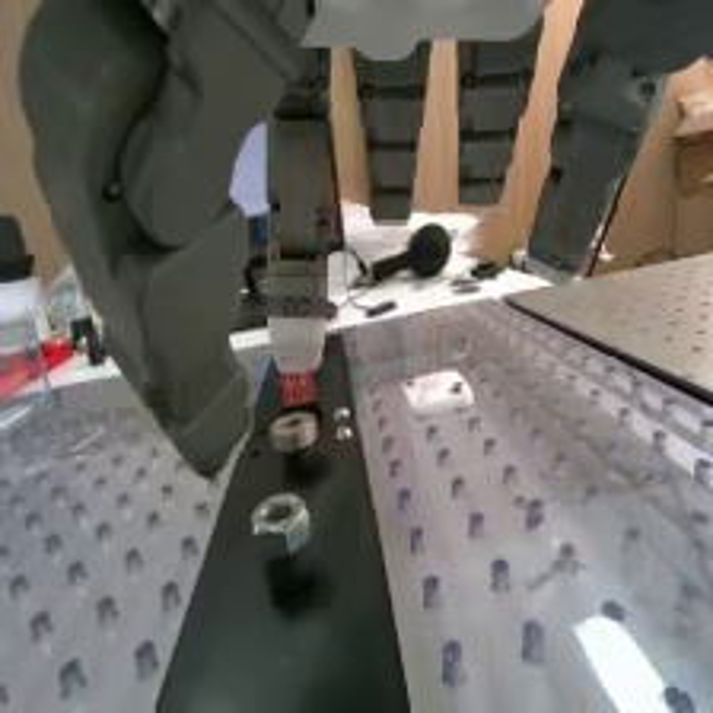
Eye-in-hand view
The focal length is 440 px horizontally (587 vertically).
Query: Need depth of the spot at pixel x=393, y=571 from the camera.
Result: ~6.3 inches
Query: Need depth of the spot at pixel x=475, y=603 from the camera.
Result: ~5.6 inches
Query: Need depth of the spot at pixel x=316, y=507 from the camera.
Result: ~7.3 inches
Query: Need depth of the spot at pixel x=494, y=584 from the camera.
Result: ~5.8 inches
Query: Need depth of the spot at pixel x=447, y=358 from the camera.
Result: ~13.7 inches
